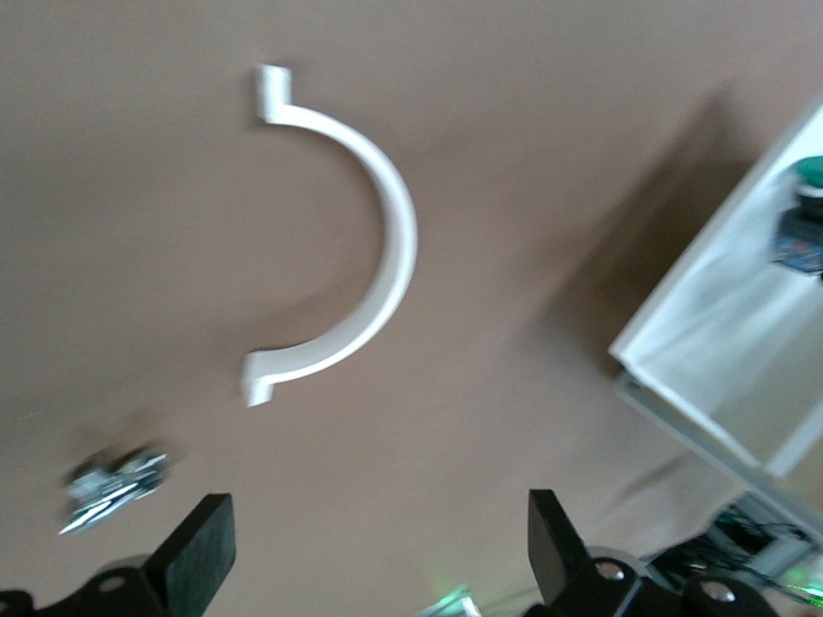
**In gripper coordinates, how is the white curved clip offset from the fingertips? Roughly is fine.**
8 centimetres to the left, 2 centimetres up and 15 centimetres forward in the hand's frame.

